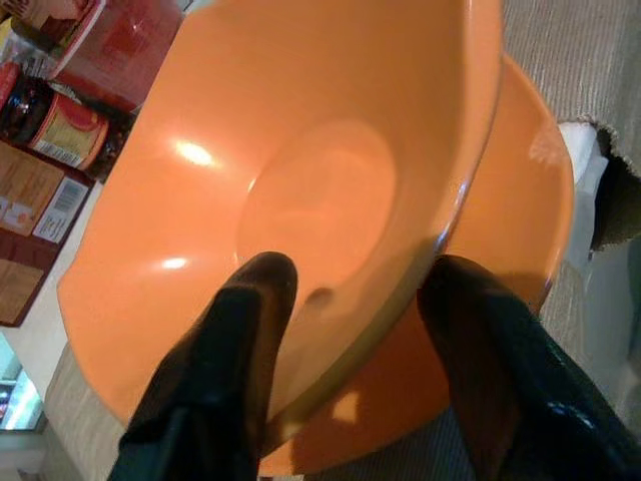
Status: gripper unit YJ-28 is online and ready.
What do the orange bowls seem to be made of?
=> Shiny plastic or melamine
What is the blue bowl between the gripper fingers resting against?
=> The bowl between the gripper fingers is orange, not blue.
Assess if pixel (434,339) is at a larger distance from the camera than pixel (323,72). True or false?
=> false
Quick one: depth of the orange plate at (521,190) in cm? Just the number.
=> 11.8
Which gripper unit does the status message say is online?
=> The status message says gripper unit YJ-28 is online.
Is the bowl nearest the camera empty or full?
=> Empty
